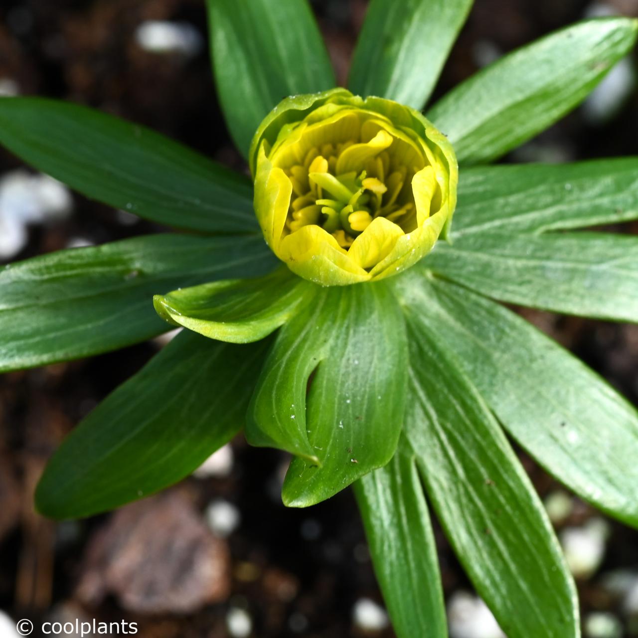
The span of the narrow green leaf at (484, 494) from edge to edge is 1 cm.
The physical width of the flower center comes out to 1 cm.
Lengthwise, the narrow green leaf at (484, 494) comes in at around 3 cm.
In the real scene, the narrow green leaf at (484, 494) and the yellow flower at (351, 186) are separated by 3 cm, point to point.
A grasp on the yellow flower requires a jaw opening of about 2 cm.
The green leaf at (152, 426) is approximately 1 cm in width.
